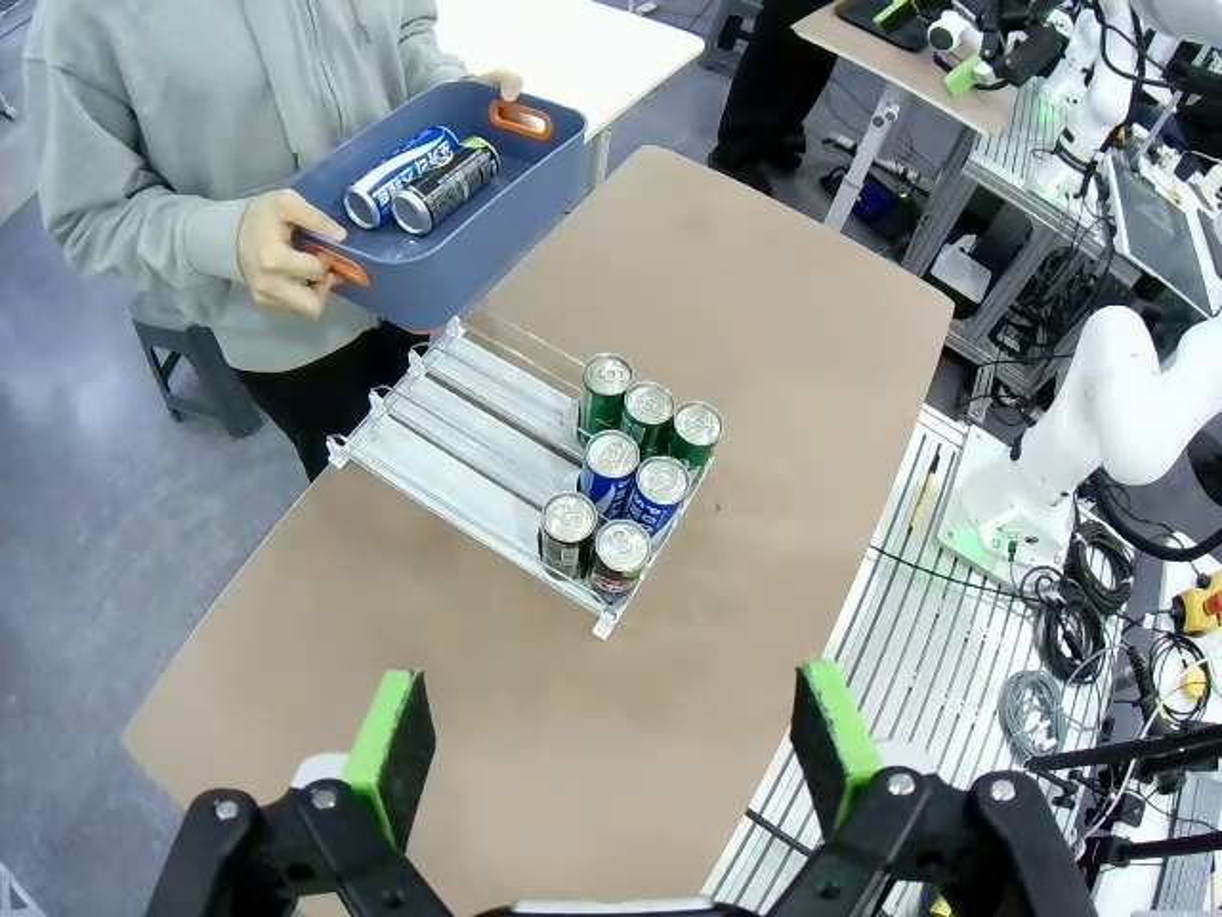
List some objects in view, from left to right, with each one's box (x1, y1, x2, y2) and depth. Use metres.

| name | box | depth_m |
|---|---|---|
| black stool | [130, 294, 262, 437] | 1.392 |
| white can rack | [328, 309, 714, 638] | 0.800 |
| blue soda can | [344, 126, 460, 229] | 0.596 |
| black soda can | [391, 138, 500, 235] | 0.605 |
| black soda can | [538, 493, 600, 581] | 0.630 |
| blue soda can | [579, 430, 640, 520] | 0.646 |
| green soda can | [579, 353, 632, 443] | 0.693 |
| black soda can | [590, 520, 653, 604] | 0.623 |
| green soda can | [621, 382, 674, 460] | 0.680 |
| blue soda can | [626, 457, 689, 539] | 0.641 |
| green soda can | [668, 401, 724, 474] | 0.677 |

